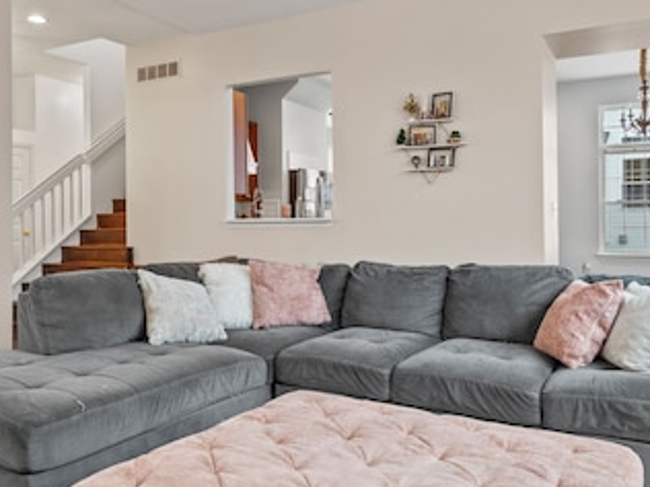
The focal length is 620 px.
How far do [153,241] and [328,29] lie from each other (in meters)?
2.68

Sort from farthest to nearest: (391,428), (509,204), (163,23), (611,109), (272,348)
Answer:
(611,109)
(163,23)
(509,204)
(272,348)
(391,428)

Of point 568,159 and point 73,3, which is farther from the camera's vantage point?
point 568,159

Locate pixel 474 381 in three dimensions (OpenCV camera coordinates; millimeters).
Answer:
(604, 555, 2509)

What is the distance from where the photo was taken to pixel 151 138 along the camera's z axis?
243 inches

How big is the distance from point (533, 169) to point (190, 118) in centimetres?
326

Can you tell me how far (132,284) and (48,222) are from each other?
4.23 meters

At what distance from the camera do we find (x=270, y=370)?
3.02 meters

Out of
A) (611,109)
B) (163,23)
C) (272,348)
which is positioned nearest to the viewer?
(272,348)

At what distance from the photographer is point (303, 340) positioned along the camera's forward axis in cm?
323

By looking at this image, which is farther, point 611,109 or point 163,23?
point 611,109

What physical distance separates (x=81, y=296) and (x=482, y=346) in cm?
195

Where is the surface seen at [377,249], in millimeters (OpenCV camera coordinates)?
(433, 46, 5094)

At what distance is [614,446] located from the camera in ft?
5.61

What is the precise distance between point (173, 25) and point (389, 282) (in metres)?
3.56

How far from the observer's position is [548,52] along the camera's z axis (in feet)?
14.8

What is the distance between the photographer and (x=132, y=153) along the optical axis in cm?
628

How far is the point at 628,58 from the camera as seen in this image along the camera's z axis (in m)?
6.67

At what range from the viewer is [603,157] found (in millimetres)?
7639

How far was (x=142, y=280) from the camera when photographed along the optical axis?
3252 millimetres

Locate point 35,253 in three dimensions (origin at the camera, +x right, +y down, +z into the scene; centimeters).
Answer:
(-315, 11, 676)

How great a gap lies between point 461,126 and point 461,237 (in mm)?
857

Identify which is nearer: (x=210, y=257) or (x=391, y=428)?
(x=391, y=428)
